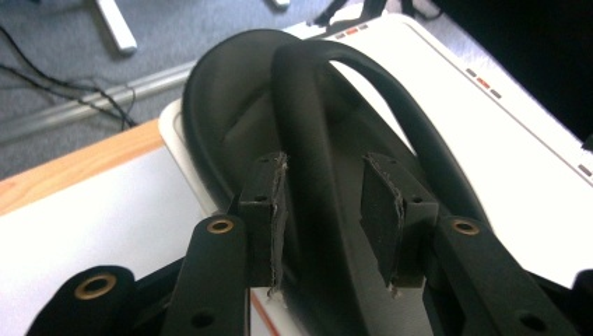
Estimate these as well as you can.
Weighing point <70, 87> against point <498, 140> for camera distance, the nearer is point <498, 140>.
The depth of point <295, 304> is 118mm.
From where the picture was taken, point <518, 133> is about 458mm away.
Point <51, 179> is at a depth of 361mm.
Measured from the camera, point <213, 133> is 176mm away.
